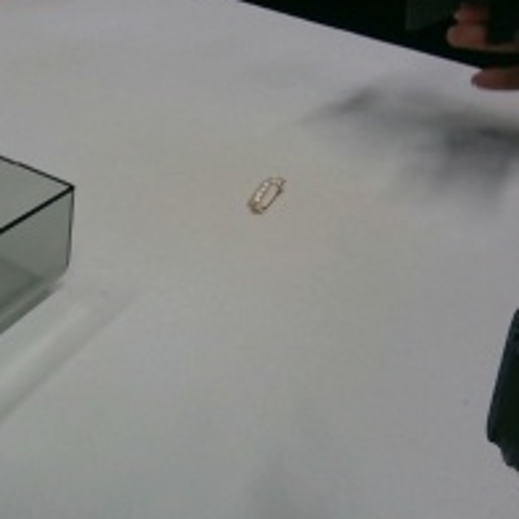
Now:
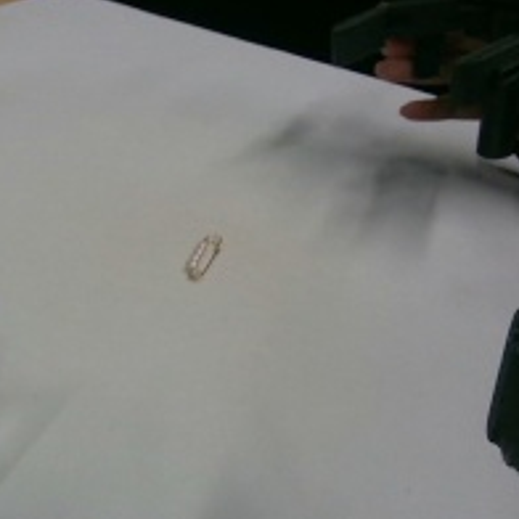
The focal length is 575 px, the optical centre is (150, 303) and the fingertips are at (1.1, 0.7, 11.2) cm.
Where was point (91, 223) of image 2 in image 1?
[159, 160]
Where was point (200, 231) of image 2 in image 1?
[263, 173]
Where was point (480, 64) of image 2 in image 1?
out of view
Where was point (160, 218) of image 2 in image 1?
[225, 161]
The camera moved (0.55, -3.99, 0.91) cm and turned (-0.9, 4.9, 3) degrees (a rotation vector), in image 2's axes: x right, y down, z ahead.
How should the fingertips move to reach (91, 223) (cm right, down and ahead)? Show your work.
Same point in image 1: (159, 160)
Lens distortion: small
Without the rotation = (159, 160) rotated by (0.9, -4.9, -3) degrees = (102, 151)
Shift in y = 151 − 223 = -72 px
Pixels from centre = 151 − 303 = -152 px
Depth = (focal length × move down − pixels from centre × move ahead) / shift = (575 × (-3.99) − (-152) × 0.91) / (-72) = (-2294.25 − (-138.32)) / (-72) = -2155.93 / (-72) = 29.9 cm
Right of the camera = (x − centre x) × depth / focal length = (91 − 150) × 29.9 / 575 = -3.1 cm
Down from the camera = (y − centre y) × depth / focal length = (223 − 303) × 29.9 / 575 = -4.2 cm
From the fingertips = (right, down, depth) − fingertips = (-3.1, -4.2, 29.9) − (1.1, 0.7, 11.2) = (-4.2, -4.9, 18.7) cm
Would closing now pinch that exact spot? no
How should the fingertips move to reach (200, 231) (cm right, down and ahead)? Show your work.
Same point in image 1: (263, 173)
Lens distortion: small
Without the rotation = (263, 173) rotated by (0.9, -4.9, -3) degrees = (206, 161)
Shift in y = 161 − 231 = -70 px
Pixels from centre = 161 − 303 = -142 px
Depth = (focal length × move down − pixels from centre × move ahead) / shift = (575 × (-3.99) − (-142) × 0.91) / (-70) = (-2294.25 − (-129.22)) / (-70) = -2165.03 / (-70) = 30.9 cm
Right of the camera = (x − centre x) × depth / focal length = (200 − 150) × 30.9 / 575 = 2.7 cm
Down from the camera = (y − centre y) × depth / focal length = (231 − 303) × 30.9 / 575 = -3.9 cm
From the fingertips = (right, down, depth) − fingertips = (2.7, -3.9, 30.9) − (1.1, 0.7, 11.2) = (1.6, -4.6, 19.7) cm
Would closing now pinch that exact spot? no
